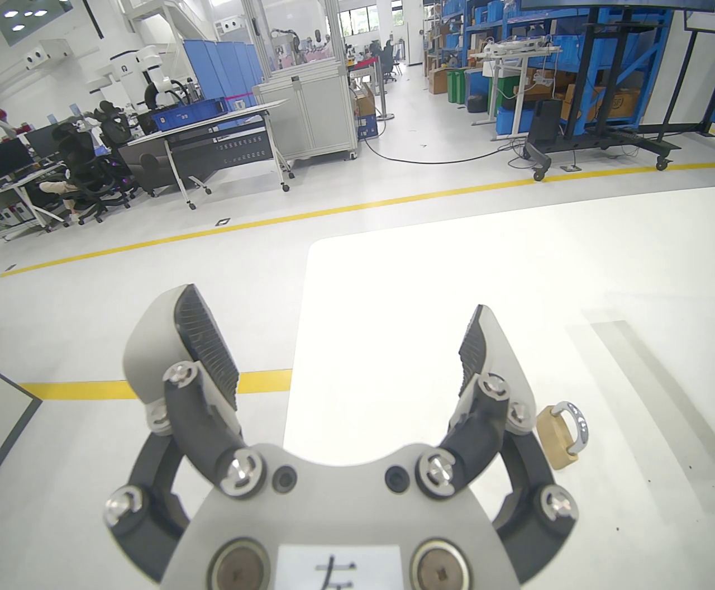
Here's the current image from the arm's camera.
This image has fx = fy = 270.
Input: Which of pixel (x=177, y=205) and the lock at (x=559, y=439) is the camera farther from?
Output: Pixel (x=177, y=205), it's more distant.
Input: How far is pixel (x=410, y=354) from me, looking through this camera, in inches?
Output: Roughly 12.8 inches.
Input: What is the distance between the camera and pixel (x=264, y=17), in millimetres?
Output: Depth: 2533 millimetres.
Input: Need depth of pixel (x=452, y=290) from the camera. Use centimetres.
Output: About 38.4 centimetres.
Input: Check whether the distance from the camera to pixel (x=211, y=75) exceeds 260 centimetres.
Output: yes
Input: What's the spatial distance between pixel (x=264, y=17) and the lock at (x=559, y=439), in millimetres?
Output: That's roughly 3908 millimetres.
